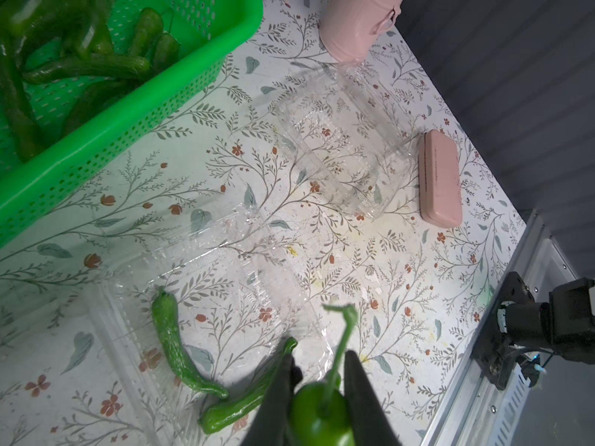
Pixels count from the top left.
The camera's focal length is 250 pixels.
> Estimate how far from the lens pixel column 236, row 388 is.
approx. 9.5 in
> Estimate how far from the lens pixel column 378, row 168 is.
approx. 15.4 in
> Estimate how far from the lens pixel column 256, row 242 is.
approx. 11.3 in
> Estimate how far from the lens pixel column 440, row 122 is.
approx. 19.5 in
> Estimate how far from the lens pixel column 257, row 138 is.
approx. 12.8 in
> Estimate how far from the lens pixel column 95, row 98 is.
approx. 9.7 in
